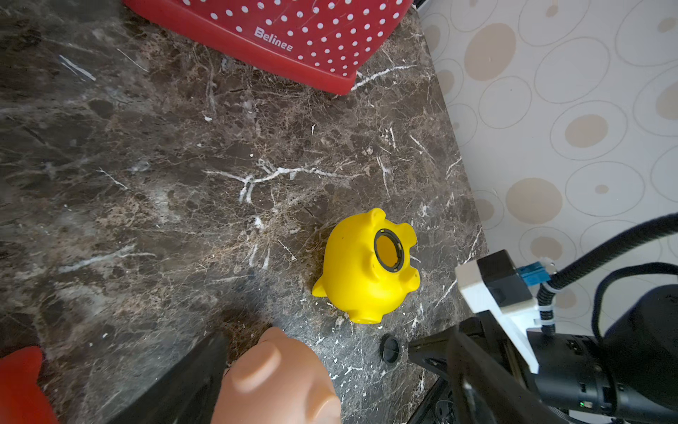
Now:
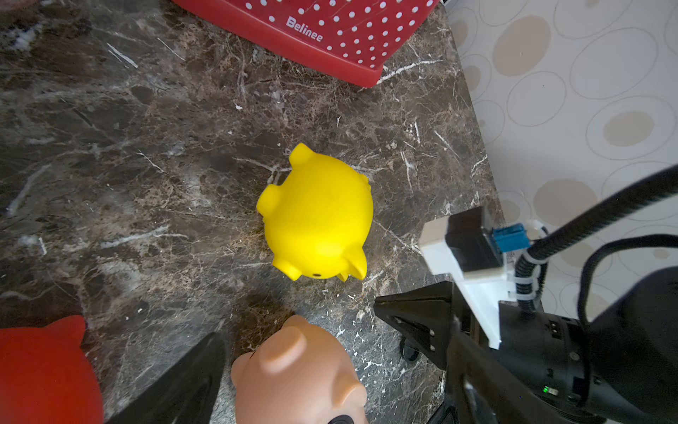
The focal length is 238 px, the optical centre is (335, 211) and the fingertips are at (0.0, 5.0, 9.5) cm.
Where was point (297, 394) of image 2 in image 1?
[271, 411]
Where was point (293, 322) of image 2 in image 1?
[269, 336]
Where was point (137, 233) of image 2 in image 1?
[100, 254]
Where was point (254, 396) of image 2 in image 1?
[227, 416]
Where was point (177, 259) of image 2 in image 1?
[145, 278]
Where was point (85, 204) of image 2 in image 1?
[40, 227]
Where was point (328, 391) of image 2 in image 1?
[302, 405]
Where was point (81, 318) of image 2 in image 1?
[38, 349]
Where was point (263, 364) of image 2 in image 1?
[235, 383]
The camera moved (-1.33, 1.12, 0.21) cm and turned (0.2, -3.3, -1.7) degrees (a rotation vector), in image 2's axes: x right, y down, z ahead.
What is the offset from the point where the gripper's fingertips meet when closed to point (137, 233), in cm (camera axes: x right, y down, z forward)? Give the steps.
In image 1: (100, 254)
Lens distortion: small
With the camera's turn undone = (100, 254) rotated by (-0.2, 3.3, 1.7) degrees = (124, 246)
Disparity in x = 124 - 137 = -13 px
Pixels from centre = 124 - 335 = -211 px
Depth = (focal length · move right - pixels from centre · move ahead) / disparity = (238 · (-1.33) - (-211) · 0.21) / (-13) = (-316.54 - (-44.31)) / (-13) = -272.23 / (-13) = 20.9 cm
Right of the camera = (x - centre x) · depth / focal length = (137 - 335) · 20.9 / 238 = -17.4 cm
Down from the camera = (y - centre y) · depth / focal length = (233 - 211) · 20.9 / 238 = 1.9 cm
Offset = (right, down, depth) - fingertips = (-17.4, 1.9, 20.9) - (0.0, 5.0, 9.5) = (-17.4, -3.1, 11.4) cm
Would the fingertips close on that exact spot? no
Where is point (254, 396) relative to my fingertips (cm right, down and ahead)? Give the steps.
In image 1: (227, 416)
Lens distortion: small
With the camera's turn undone = (227, 416) rotated by (-0.2, 3.3, 1.7) degrees = (237, 409)
Disparity in x = 237 - 254 = -17 px
Pixels from centre = 237 - 335 = -98 px
Depth = (focal length · move right - pixels from centre · move ahead) / disparity = (238 · (-1.33) - (-98) · 0.21) / (-17) = (-316.54 - (-20.58)) / (-17) = -295.96 / (-17) = 17.4 cm
Right of the camera ≈ -6.0 cm
Down from the camera ≈ 12.7 cm
Offset = (right, down, depth) - fingertips = (-6.0, 12.7, 17.4) - (0.0, 5.0, 9.5) = (-6.0, 7.7, 7.9) cm
Would the fingertips close on that exact spot? no
